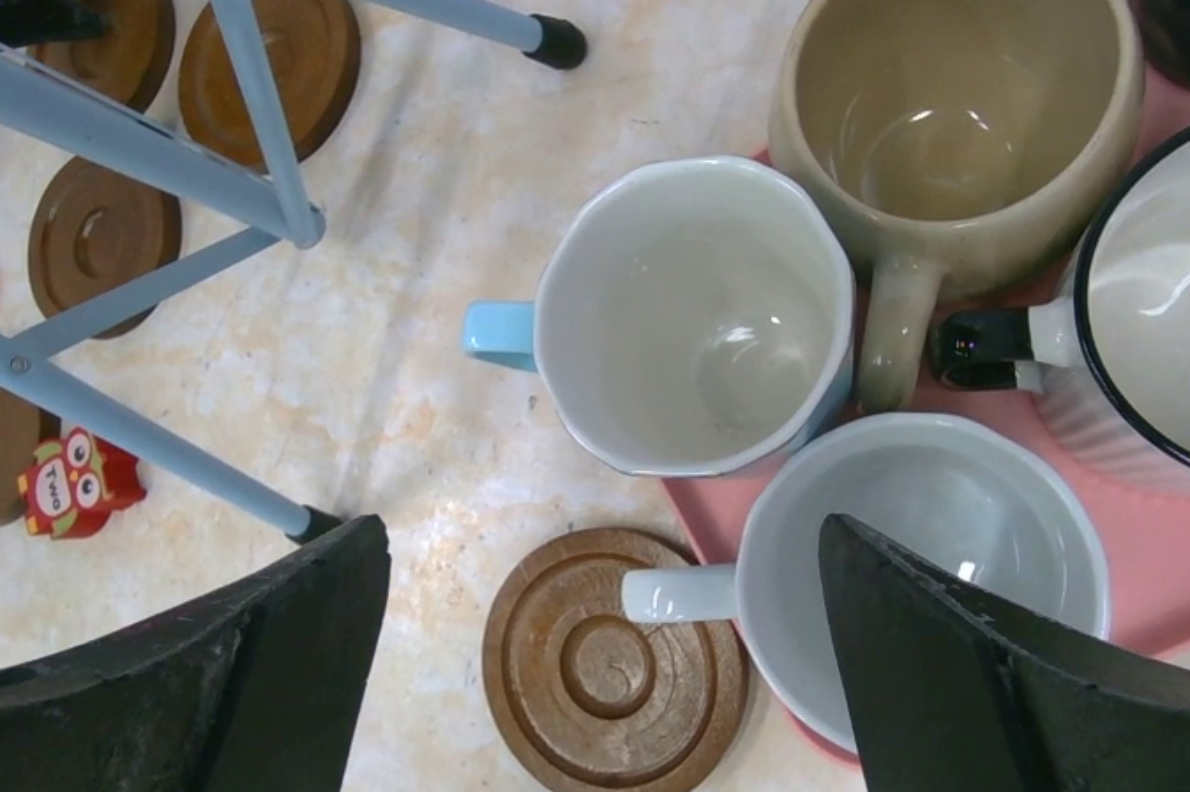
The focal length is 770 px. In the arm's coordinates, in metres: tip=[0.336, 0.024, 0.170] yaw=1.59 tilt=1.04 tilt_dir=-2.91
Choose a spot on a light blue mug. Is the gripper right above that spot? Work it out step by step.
Light blue mug: at (682, 330)
Going straight down, the gripper lands at: (745, 534)
Gap right in the picture ≈ -0.015 m
Gap up in the picture ≈ 0.072 m
Picture right, in the arm's axes = (cos(yaw), sin(yaw)) = (cos(1.59), sin(1.59)) = (-0.019, 1.000)
Picture up, in the arm's axes = (-sin(yaw), cos(yaw)) = (-1.000, -0.019)
Move = gap right × picture right + gap up × picture up = -0.015 × (-0.019, 1.000) + 0.072 × (-1.000, -0.019) = (-0.072, -0.016) m
Goal = tip + move = (0.336, 0.024) + (-0.072, -0.016) = (0.264, 0.008) m
Length of the move = √((-0.072)² + (-0.016)²) = 0.074 m
Lined up (within 0.02 m)? 0.074 ≥ 0.02, so no
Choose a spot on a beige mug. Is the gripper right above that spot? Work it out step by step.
Beige mug: at (957, 104)
Going straight down, the gripper lands at: (745, 534)
Gap right in the picture ≈ 0.082 m
Gap up in the picture ≈ 0.146 m
Picture right, in the arm's axes = (cos(yaw), sin(yaw)) = (cos(1.59), sin(1.59)) = (-0.019, 1.000)
Picture up, in the arm's axes = (-sin(yaw), cos(yaw)) = (-1.000, -0.019)
Move = gap right × picture right + gap up × picture up = 0.082 × (-0.019, 1.000) + 0.146 × (-1.000, -0.019) = (-0.148, 0.079) m
Goal = tip + move = (0.336, 0.024) + (-0.148, 0.079) = (0.188, 0.103) m
Length of the move = √((-0.148)² + 0.079²) = 0.168 m
Lined up (within 0.02 m)? 0.168 ≥ 0.02, so no
